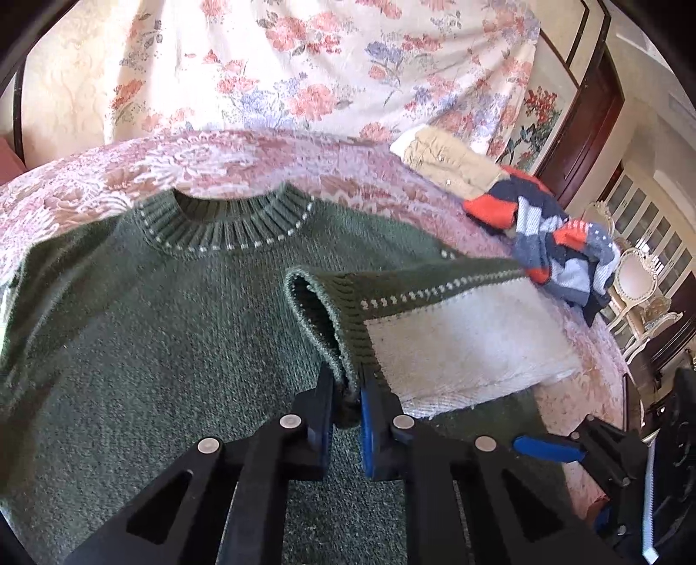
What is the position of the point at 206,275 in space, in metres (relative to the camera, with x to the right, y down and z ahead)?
(-0.091, -0.016, 0.160)

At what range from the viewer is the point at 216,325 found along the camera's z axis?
0.462ft

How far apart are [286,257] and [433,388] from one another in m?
0.13

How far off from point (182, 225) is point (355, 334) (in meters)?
0.16

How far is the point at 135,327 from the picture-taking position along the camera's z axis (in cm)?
12.1

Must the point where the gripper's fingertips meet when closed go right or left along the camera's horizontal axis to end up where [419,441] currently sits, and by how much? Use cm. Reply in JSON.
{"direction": "right", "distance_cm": 2.2}

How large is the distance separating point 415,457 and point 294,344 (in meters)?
0.10

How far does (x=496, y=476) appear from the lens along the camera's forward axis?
0.05m

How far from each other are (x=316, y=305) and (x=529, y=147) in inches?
59.91

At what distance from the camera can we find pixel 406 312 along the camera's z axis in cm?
17.1

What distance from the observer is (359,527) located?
0.09 m

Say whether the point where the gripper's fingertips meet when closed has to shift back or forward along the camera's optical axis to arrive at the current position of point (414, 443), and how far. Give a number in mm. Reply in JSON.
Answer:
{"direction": "back", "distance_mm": 64}

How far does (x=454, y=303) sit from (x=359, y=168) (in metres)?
0.28

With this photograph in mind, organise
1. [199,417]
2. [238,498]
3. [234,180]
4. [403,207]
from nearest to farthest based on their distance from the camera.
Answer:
[238,498]
[199,417]
[234,180]
[403,207]

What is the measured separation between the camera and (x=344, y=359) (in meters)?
0.11

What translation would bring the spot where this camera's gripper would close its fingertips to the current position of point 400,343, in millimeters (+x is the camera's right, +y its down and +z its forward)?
(34, -9, 26)

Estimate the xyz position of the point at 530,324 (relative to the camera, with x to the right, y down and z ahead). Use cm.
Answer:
(15.4, 2.0, 18.2)

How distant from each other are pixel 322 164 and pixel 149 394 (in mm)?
350

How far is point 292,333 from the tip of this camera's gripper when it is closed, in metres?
0.04

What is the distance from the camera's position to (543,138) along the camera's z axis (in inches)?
37.37

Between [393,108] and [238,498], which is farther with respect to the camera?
[393,108]

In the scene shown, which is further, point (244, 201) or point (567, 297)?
point (567, 297)

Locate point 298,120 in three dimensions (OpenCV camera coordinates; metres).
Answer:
(-0.121, -0.475, 0.586)

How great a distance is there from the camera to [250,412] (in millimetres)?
117

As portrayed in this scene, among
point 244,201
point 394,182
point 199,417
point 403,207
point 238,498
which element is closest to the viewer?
point 238,498

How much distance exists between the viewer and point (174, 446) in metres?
0.09

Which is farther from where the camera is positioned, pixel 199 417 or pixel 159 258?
pixel 159 258
